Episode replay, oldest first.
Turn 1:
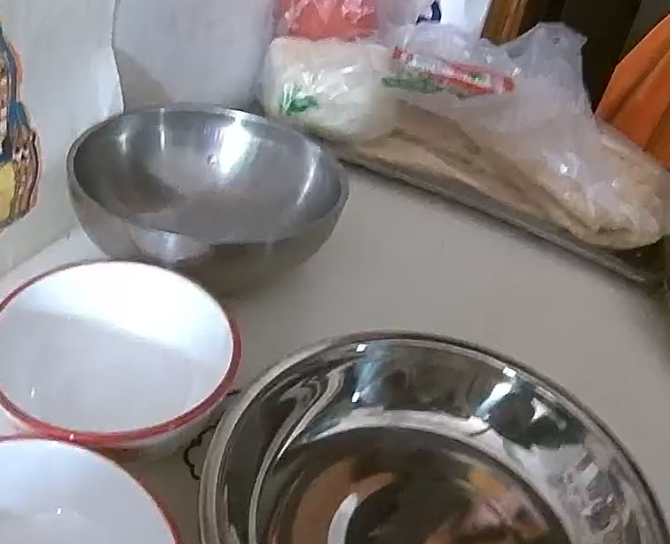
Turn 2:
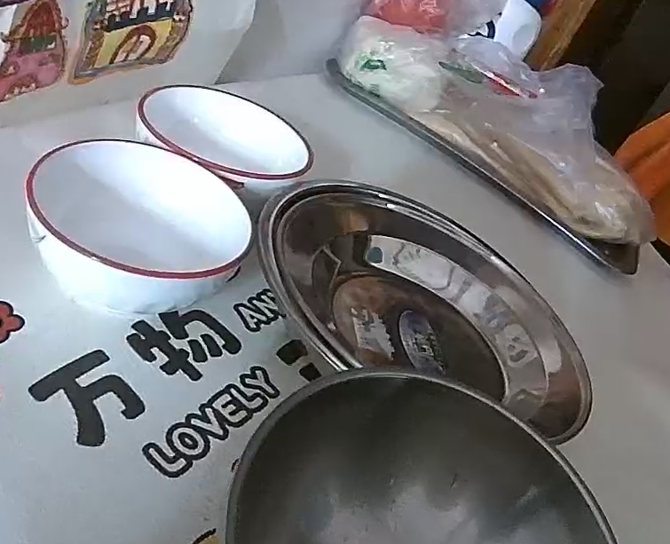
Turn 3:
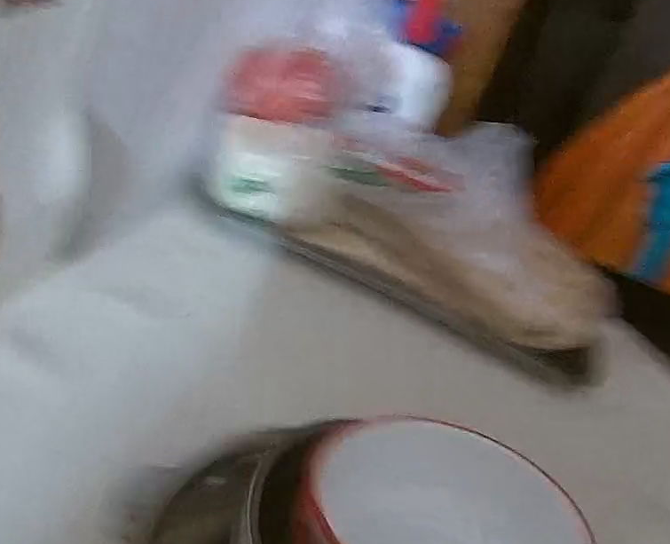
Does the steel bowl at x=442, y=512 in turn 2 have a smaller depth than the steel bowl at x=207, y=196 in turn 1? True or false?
True
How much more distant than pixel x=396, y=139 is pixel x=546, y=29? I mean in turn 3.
Approximately 11.1 inches
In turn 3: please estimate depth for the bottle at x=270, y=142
Approximately 17.1 inches
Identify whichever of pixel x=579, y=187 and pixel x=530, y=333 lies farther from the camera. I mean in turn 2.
Pixel x=579, y=187
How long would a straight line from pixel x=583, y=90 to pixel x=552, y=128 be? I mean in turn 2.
Approximately 3.0 inches
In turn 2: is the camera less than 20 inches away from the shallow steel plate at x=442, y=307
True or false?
True
